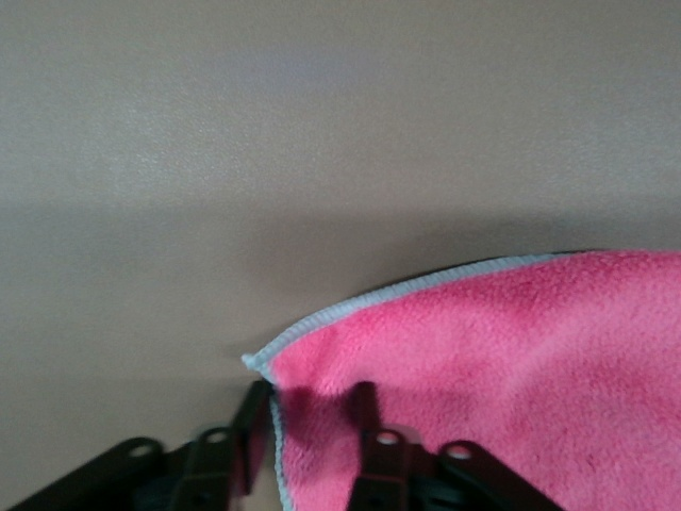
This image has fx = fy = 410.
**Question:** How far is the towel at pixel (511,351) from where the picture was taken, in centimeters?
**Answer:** It's 14.2cm away.

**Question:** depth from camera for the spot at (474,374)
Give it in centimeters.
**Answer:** The camera is 14.7cm from the spot at (474,374).

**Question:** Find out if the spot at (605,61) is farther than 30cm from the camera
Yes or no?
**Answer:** no

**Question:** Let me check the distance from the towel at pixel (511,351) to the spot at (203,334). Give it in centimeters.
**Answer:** About 11.2cm, straight-line.

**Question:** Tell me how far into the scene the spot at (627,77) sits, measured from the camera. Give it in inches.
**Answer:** Estimated at 5.5in.

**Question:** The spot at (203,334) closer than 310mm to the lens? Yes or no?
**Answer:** yes

